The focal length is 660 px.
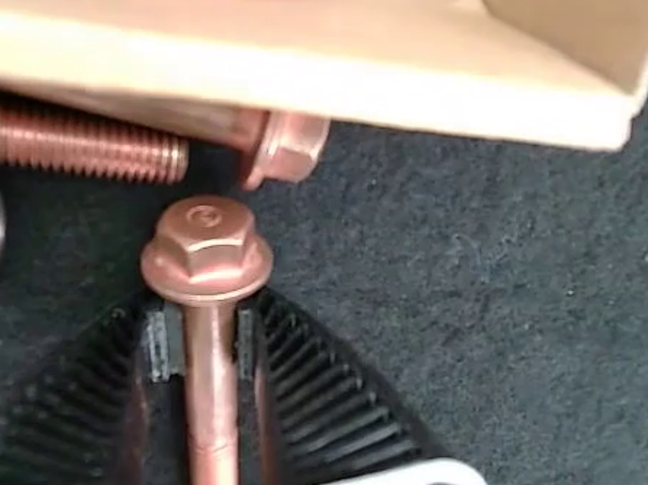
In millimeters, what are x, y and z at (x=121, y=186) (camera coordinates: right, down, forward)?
(-40, -11, 126)

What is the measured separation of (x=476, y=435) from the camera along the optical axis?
0.587 feet

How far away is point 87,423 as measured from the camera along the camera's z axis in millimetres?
89

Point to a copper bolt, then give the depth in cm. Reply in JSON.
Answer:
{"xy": [206, 254], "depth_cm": 11.0}

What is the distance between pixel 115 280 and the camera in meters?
0.135

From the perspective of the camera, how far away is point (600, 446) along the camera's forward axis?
18.8 centimetres

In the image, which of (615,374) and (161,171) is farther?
(615,374)

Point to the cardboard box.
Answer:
(242, 49)

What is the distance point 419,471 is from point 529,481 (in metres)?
0.121

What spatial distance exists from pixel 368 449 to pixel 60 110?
0.069m

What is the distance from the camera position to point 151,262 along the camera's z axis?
4.45 inches

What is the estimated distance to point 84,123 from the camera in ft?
0.337

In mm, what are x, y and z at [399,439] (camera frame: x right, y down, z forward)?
(10, 26, 92)

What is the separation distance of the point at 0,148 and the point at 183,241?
0.032 metres

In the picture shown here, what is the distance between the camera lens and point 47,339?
5.47 inches

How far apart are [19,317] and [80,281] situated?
0.016m

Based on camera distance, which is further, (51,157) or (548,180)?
(548,180)

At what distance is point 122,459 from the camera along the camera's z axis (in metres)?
0.088

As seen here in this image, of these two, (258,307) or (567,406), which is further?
(567,406)
